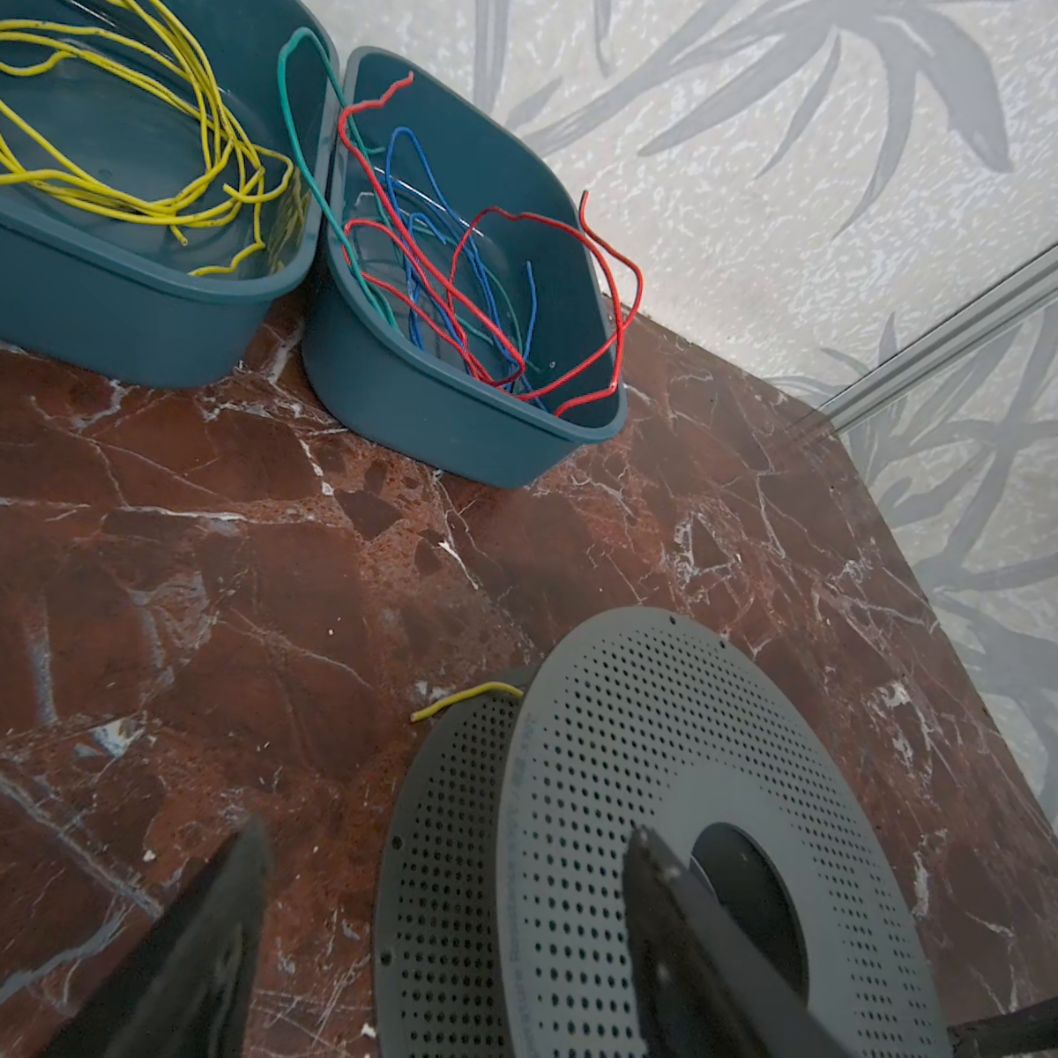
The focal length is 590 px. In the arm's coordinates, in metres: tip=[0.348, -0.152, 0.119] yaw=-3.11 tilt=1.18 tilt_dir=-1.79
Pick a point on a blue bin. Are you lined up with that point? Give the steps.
Blue bin: pixel (72, 284)
Where the gripper would land if lowered straight down: (236, 932)
Gap right in the picture ≈ -0.096 m
Gap up in the picture ≈ 0.150 m
Picture right, in the arm's axes = (cos(yaw), sin(yaw)) = (cos(-3.11), sin(-3.11)) = (-1.000, -0.032)
Picture up, in the arm's axes = (-sin(yaw), cos(yaw)) = (0.032, -1.000)
Move = gap right × picture right + gap up × picture up = -0.096 × (-1.000, -0.032) + 0.150 × (0.032, -1.000) = (0.101, -0.147) m
New position = tip + move = (0.348, -0.152) + (0.101, -0.147) = (0.449, -0.299) m
Length of the move = √(0.101² + (-0.147)²) = 0.178 m
Lined up (within 0.02 m)? 0.178 ≥ 0.02, so no
